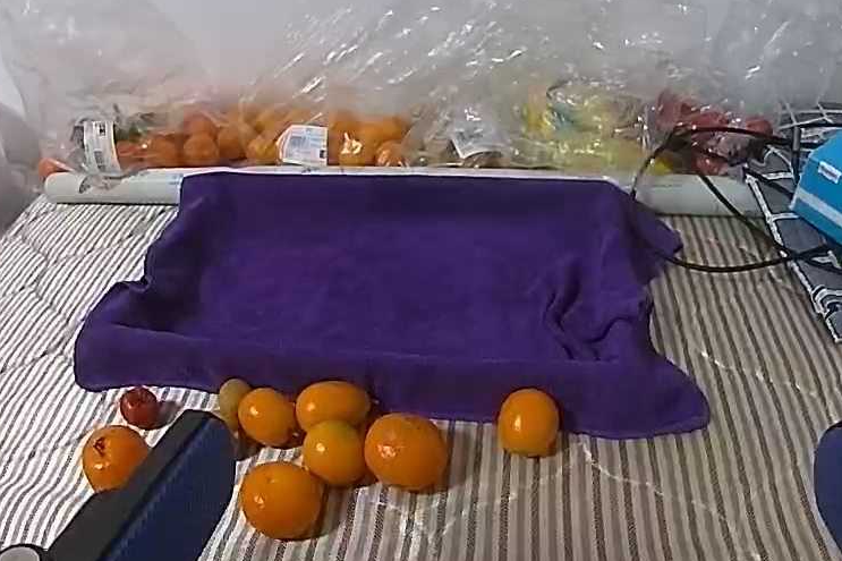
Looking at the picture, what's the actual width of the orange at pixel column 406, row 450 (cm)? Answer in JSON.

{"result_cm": 4.2}

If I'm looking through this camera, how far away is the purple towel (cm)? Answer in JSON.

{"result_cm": 47.9}

